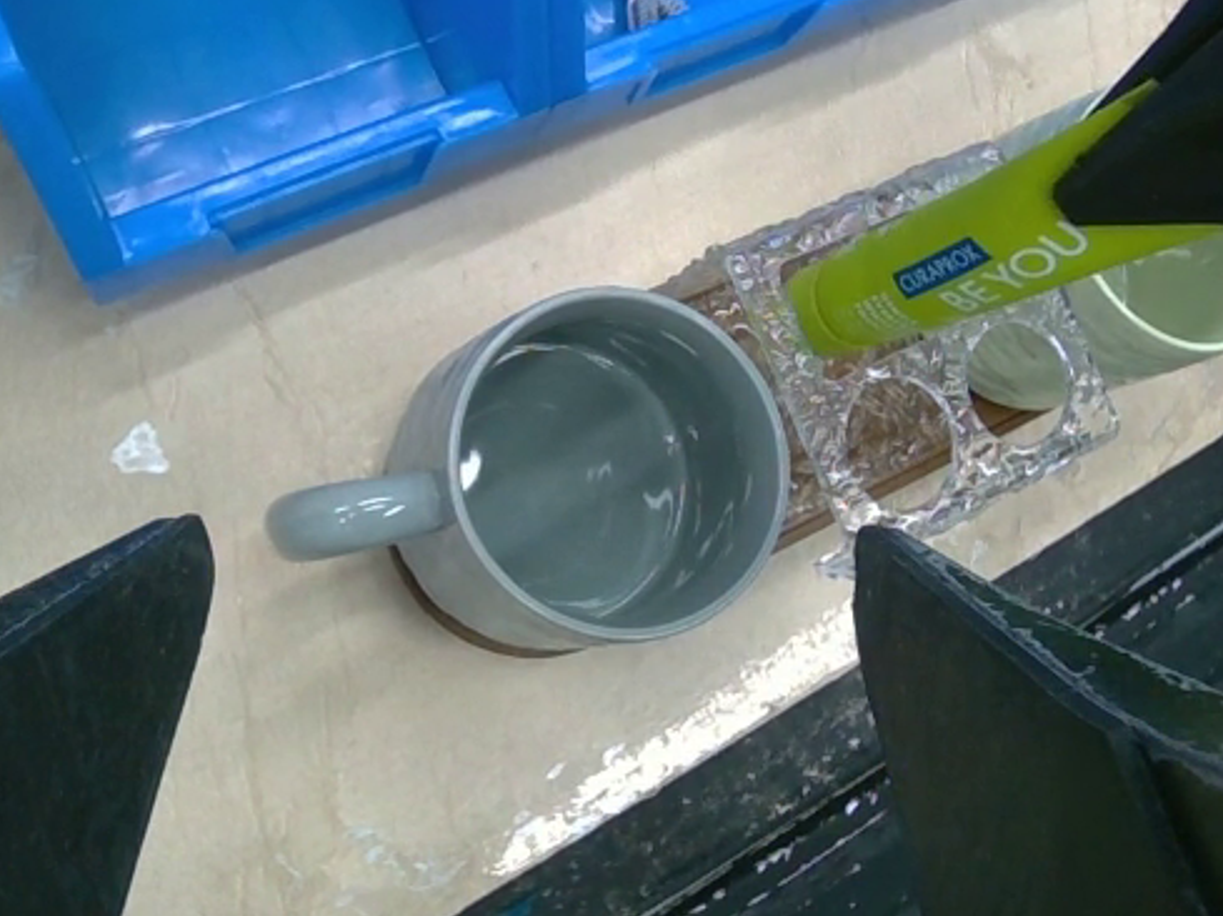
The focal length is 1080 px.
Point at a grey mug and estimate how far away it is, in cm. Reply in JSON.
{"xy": [578, 496], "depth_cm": 34.8}
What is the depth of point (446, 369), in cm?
30.9
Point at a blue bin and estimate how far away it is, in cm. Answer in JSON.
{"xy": [276, 11], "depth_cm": 38.4}
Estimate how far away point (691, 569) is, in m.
0.31
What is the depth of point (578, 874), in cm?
36.6
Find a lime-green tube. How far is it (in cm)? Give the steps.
Pixel: (984, 249)
Endpoints: (964, 185), (1018, 298)
Size in the image = sqrt((1018 - 964)**2 + (298 - 185)**2) = 125 px
True size ~ 2.9 cm
Depth = focal length * true size / size in the image = 1080 * 2.9 / 125 = 25.1 cm
